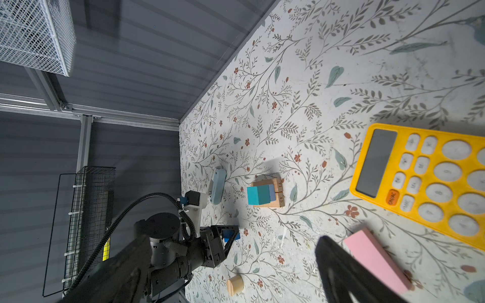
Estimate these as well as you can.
### Should the gripper move to the right or to the left in order to line up with the yellow calculator at (420, 174)?
a: right b: left
a

### Direction check: does moving the pink block at (366, 248) to the tan cylinder at (235, 282) mean going left or right in the image?
a: left b: right
a

### Is the yellow calculator at (420, 174) supposed to come closer to the camera or go farther from the camera to get to the tan cylinder at (235, 282)?
a: farther b: closer
a

### If the pink block at (366, 248) were pushed to the tan cylinder at (235, 282), would it move closer to the viewer or farther from the viewer?
a: farther b: closer
a

### With the yellow calculator at (420, 174) as the fixed target, is the pink block at (366, 248) moved down or up in the image?
a: up b: down
a

